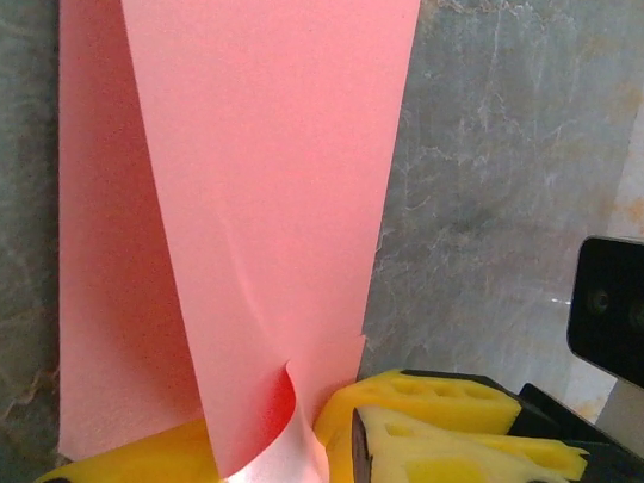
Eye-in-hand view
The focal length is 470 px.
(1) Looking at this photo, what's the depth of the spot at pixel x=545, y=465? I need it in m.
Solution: 0.116 meters
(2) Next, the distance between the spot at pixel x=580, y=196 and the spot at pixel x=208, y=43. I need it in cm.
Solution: 40.2 centimeters
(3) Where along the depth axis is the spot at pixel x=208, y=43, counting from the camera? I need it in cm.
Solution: 8.7 centimeters
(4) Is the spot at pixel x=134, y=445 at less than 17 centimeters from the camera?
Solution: Yes
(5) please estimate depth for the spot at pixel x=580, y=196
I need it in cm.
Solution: 40.9 centimeters
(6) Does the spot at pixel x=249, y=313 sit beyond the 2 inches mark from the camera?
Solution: Yes
